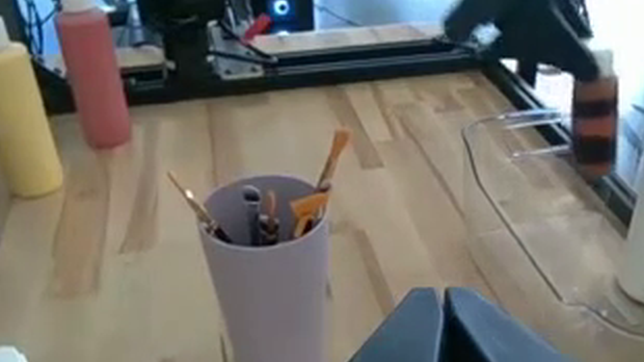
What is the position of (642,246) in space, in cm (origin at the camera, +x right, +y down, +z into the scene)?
(23.9, 4.8, 47.5)

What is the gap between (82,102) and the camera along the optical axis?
0.713m

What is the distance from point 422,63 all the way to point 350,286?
0.420 metres

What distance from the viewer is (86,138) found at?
738mm

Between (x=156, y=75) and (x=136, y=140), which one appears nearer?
(x=136, y=140)

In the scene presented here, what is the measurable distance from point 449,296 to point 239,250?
0.276 meters

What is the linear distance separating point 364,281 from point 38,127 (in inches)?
13.04

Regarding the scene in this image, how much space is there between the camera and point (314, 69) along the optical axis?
0.848 m

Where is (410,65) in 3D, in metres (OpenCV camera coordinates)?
(0.115, -0.147, 0.860)

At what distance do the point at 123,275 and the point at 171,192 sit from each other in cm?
12.2

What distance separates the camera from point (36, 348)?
49.1cm

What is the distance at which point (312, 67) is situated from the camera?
33.85 inches

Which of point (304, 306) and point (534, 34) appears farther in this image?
point (534, 34)

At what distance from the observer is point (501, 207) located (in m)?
0.612

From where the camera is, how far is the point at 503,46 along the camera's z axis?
467 millimetres

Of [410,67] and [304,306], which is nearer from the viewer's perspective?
[304,306]

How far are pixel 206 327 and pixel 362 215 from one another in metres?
0.181

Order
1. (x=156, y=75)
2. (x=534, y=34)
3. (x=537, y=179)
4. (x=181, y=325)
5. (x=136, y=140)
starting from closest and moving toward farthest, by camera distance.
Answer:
(x=534, y=34) → (x=181, y=325) → (x=537, y=179) → (x=136, y=140) → (x=156, y=75)

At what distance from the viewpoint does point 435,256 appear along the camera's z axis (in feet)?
1.823

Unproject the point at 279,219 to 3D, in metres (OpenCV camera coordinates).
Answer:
(-0.024, 0.023, 0.405)

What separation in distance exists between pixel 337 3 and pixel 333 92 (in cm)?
274.7

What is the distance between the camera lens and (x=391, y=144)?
0.718 m

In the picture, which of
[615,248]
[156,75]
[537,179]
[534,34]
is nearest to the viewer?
[534,34]
